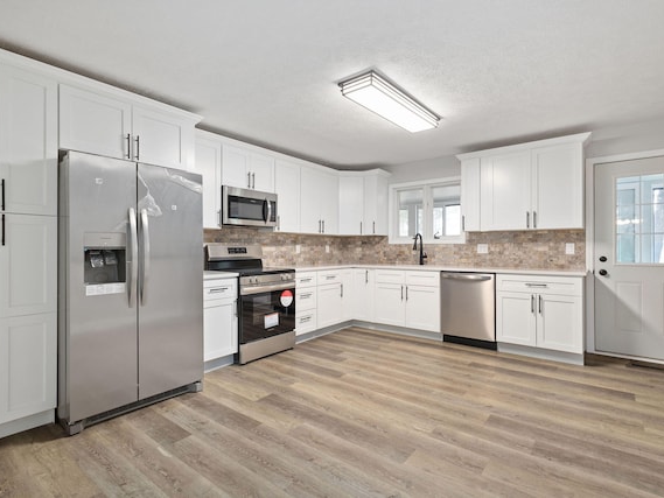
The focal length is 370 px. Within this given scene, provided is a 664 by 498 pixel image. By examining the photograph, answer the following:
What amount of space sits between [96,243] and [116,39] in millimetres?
1259

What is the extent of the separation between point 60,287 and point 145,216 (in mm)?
699

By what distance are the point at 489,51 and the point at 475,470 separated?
2455 millimetres

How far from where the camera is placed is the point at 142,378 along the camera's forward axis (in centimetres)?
257

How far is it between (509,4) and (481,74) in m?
0.79

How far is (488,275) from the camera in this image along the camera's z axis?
4.10 m

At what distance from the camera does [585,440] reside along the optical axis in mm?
2225

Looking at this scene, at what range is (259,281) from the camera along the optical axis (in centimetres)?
367

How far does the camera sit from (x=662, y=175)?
3.75m

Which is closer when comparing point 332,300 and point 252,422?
point 252,422

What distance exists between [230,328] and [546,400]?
106 inches

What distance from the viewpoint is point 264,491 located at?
68.2 inches

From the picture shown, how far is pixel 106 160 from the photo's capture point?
241 centimetres

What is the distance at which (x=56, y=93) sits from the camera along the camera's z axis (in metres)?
2.37

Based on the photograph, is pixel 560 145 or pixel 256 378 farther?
pixel 560 145

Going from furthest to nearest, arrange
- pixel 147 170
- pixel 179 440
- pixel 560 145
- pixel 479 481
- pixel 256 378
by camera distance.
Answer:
pixel 560 145, pixel 256 378, pixel 147 170, pixel 179 440, pixel 479 481

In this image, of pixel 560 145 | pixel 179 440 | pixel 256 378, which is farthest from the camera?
pixel 560 145

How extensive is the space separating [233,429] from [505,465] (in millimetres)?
1572

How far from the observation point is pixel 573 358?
371cm

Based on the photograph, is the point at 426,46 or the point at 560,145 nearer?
the point at 426,46

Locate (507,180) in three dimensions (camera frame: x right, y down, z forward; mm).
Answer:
(2003, -790, 4269)

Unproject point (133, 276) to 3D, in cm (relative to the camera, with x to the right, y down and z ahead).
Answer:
(-136, 19, 248)

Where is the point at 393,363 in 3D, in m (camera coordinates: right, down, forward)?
(0.61, 1.13, 3.64)
